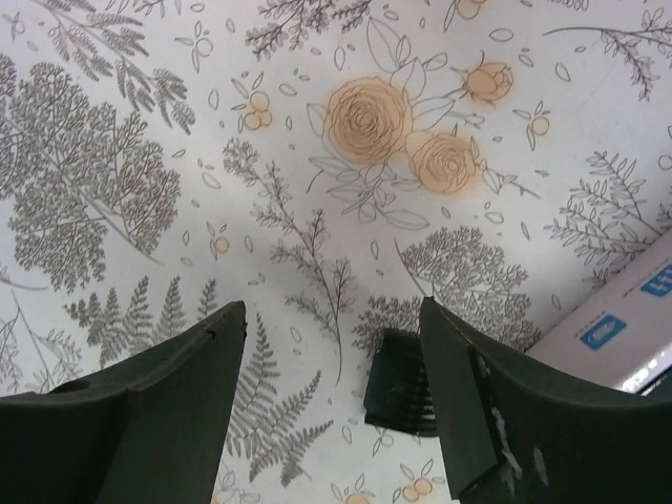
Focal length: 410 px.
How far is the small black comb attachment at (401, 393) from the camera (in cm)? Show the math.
Physical size ~ 4.7 cm
Opposite edges: (401, 331), (401, 431)
Size in pixels = 431 - 331 = 100 px
Distance from the camera = focal length * physical size / size in pixels = 410 * 4.7 / 100 = 19.3 cm
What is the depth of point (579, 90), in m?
0.176
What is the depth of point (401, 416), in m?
0.196
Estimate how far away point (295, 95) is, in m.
0.192
